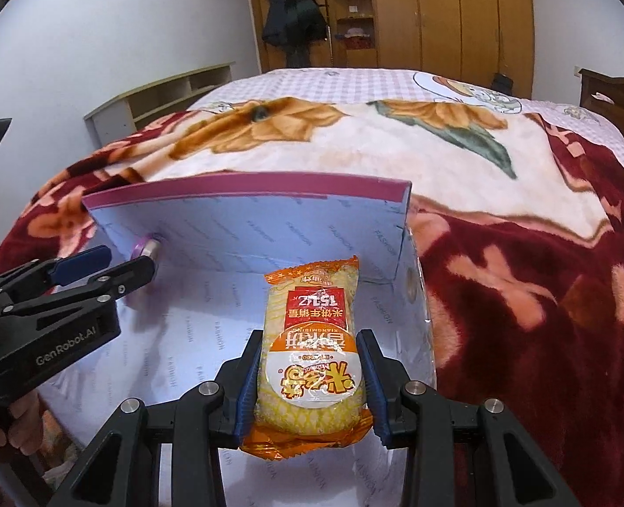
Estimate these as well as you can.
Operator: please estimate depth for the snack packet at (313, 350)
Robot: 0.095 meters
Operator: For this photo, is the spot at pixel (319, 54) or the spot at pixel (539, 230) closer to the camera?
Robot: the spot at pixel (539, 230)
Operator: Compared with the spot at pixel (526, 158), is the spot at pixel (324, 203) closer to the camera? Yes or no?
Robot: yes
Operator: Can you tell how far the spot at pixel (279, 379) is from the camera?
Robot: 0.087 meters
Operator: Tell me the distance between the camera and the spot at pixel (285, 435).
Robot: 0.077 meters
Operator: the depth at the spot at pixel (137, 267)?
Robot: 0.144 meters
